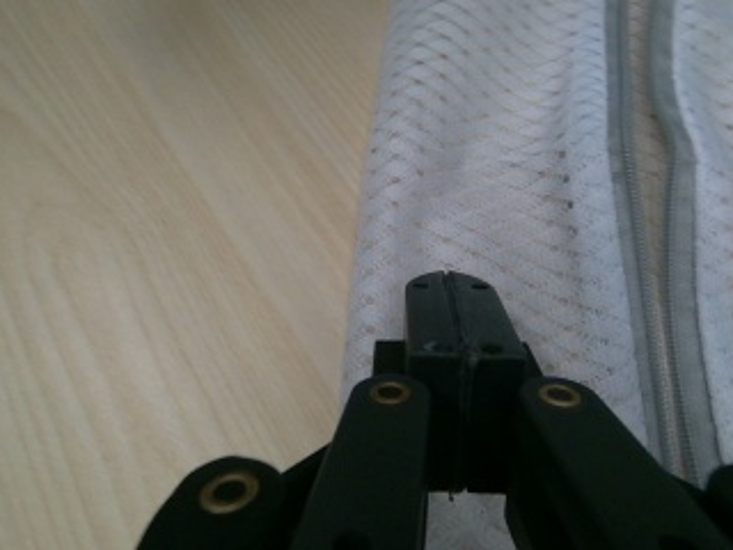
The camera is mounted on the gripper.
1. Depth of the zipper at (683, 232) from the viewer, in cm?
Roughly 11.2 centimetres
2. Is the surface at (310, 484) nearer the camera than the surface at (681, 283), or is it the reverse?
The surface at (310, 484)
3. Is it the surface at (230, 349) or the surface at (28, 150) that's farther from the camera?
The surface at (28, 150)
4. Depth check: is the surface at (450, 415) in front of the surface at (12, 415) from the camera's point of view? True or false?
True
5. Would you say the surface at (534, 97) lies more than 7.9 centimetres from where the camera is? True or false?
True
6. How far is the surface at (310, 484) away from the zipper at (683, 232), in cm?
Roughly 10.2 centimetres
